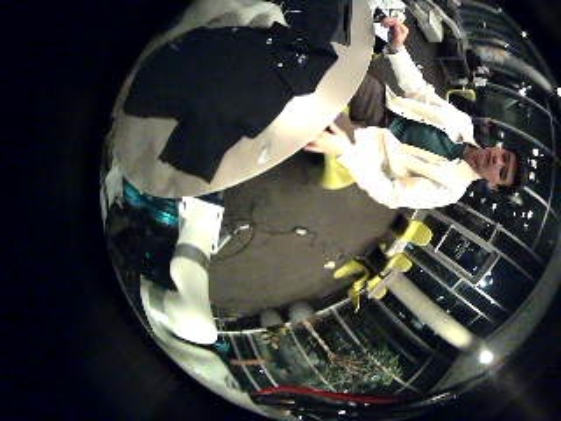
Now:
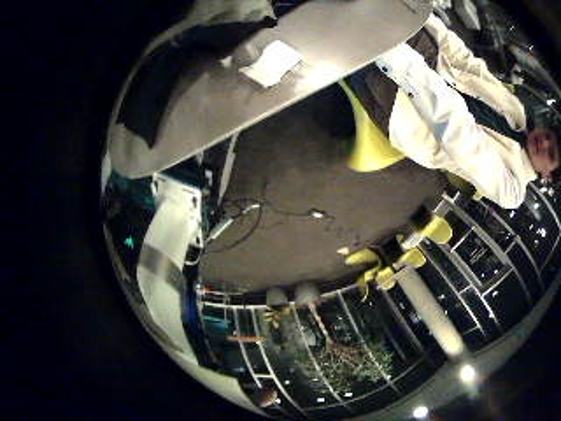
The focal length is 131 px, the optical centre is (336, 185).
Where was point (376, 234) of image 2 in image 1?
[359, 245]
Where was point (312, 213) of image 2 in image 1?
[296, 230]
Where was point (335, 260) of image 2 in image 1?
[324, 275]
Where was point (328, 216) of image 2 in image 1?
[311, 232]
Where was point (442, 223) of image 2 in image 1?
[420, 226]
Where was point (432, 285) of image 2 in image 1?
[423, 286]
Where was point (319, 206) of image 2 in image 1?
[302, 223]
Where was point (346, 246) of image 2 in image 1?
[332, 260]
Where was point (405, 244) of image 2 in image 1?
[389, 252]
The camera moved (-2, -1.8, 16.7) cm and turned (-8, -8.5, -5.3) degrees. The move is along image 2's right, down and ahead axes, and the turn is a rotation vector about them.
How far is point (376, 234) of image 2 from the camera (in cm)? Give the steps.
Same point in image 1: (359, 245)
Lens distortion: small
Corrected for the turn = (359, 245) rotated by (8, 8.5, 5.3) degrees = (373, 228)
Shift in y = 228 − 234 = -6 px, too small to triangulate
Estimated depth ≈ 211.7 cm
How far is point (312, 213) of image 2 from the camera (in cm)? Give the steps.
Same point in image 1: (296, 230)
Lens distortion: small
Corrected for the turn = (296, 230) rotated by (8, 8.5, 5.3) degrees = (315, 206)
Shift in y = 206 − 213 = -7 px, too small to triangulate
Estimated depth ≈ 125.9 cm
